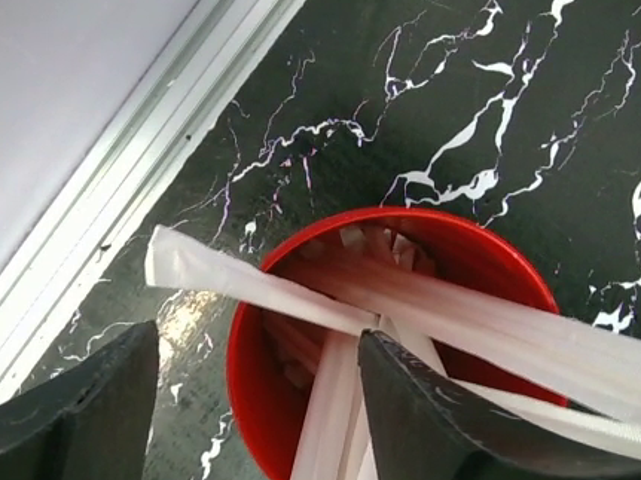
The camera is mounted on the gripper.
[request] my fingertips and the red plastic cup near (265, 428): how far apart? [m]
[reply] 0.064 m
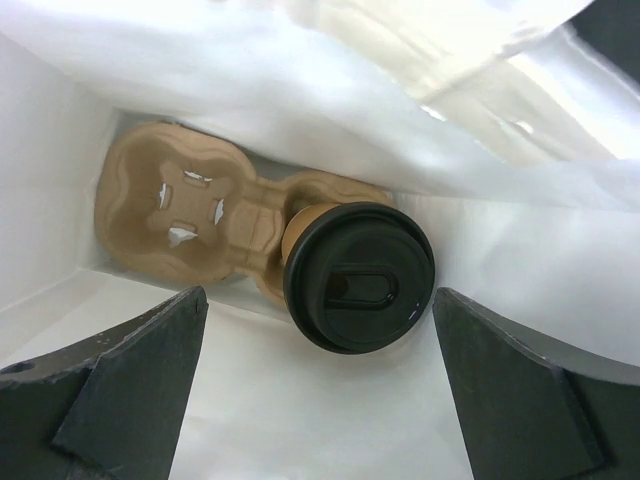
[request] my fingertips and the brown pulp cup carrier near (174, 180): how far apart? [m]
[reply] 0.170 m
